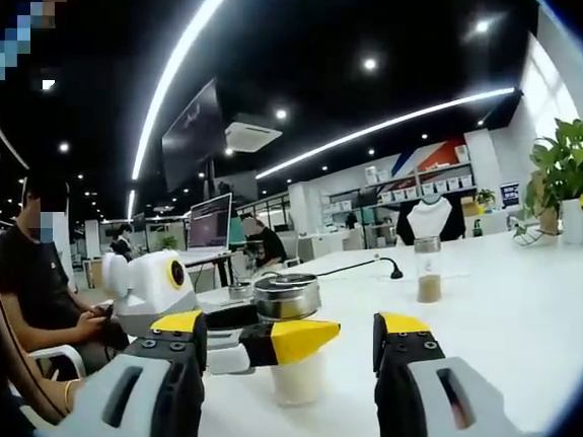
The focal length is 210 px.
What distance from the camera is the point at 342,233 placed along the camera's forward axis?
12.816 feet

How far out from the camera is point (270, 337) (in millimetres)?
122

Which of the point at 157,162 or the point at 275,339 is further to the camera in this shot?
the point at 157,162

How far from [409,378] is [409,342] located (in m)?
0.023

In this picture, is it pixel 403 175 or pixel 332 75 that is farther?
pixel 403 175

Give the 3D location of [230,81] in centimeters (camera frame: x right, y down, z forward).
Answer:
(-78.4, -177.8, 229.2)

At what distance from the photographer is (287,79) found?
2476 mm

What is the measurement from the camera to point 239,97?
8.824 feet

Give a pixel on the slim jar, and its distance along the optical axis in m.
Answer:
[429, 269], 0.331 m

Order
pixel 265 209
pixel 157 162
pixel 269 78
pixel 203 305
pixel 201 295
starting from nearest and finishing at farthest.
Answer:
pixel 203 305
pixel 201 295
pixel 269 78
pixel 157 162
pixel 265 209

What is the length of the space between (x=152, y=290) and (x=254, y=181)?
84.50 inches

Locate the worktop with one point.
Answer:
(515, 310)

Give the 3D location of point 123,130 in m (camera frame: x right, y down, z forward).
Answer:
(-2.717, -1.435, 2.452)

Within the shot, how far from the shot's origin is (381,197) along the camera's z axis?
17.036 ft

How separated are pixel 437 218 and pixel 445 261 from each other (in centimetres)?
55.9

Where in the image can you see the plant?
[568,178]

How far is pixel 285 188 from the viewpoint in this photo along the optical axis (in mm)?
6268

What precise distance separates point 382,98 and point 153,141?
413.5 cm

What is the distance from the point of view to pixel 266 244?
239.7 cm

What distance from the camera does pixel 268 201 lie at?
6.159 m
